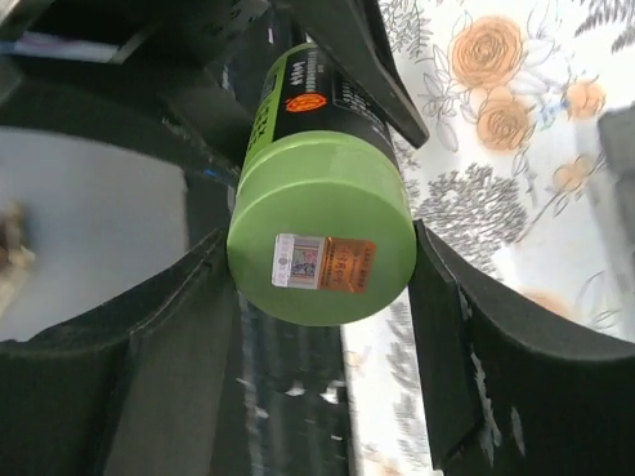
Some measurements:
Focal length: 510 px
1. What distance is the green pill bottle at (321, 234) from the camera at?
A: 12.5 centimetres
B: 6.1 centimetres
A
